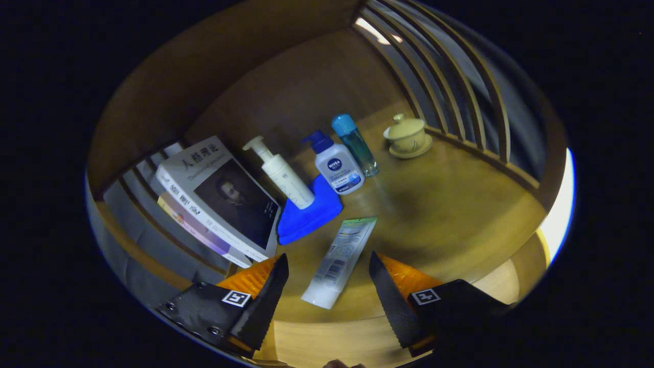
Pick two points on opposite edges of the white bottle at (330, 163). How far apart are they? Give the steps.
Physical size ≈ 5.9 cm
Edge pixels: (319, 172), (349, 150)
Apparent size = √((349 − 319)² + (172 − 150)²) = 37 px
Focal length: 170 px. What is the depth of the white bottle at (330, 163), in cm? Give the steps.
Distance from the camera = focal length × physical size / apparent size = 170 × 5.9 / 37 = 27.1 cm
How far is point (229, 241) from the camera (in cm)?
21.8
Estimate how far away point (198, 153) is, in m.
0.211
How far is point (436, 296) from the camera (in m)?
0.057
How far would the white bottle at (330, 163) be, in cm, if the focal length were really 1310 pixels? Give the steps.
Distance from the camera = focal length × physical size / apparent size = 1310 × 5.9 / 37 = 208.9 cm
